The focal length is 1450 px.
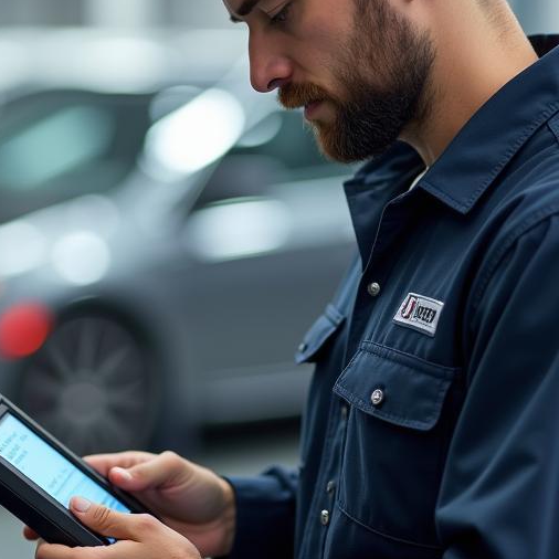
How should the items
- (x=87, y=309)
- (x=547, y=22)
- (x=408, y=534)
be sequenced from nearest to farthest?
(x=408, y=534) < (x=87, y=309) < (x=547, y=22)

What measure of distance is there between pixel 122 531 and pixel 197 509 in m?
0.33

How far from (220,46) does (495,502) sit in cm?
626

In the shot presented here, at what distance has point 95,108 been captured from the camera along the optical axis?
6.20 meters

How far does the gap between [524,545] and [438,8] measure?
51 cm

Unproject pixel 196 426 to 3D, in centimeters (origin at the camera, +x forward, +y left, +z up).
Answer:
(583, 33, -59)

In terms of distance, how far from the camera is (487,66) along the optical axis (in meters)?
1.41

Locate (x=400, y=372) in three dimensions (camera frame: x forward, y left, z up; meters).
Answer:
(1.35, -0.11, -0.09)

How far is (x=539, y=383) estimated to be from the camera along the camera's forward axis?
117 centimetres

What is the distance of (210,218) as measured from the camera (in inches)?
227

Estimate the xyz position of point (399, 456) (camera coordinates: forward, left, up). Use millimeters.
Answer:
(1336, -109, -162)

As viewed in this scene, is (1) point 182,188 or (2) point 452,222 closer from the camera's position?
(2) point 452,222

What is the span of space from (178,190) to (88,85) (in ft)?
2.95

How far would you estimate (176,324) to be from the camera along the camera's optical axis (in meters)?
5.68

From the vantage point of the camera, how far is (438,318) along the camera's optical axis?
4.32 ft

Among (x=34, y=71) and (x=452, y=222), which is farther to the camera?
(x=34, y=71)

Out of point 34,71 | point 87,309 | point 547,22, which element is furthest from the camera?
point 547,22

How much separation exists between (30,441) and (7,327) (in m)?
3.76

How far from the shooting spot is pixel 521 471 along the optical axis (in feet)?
3.80

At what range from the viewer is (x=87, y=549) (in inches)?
55.2

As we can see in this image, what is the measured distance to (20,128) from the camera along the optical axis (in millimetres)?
6331

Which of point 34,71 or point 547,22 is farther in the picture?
point 547,22

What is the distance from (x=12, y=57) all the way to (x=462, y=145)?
36.3ft
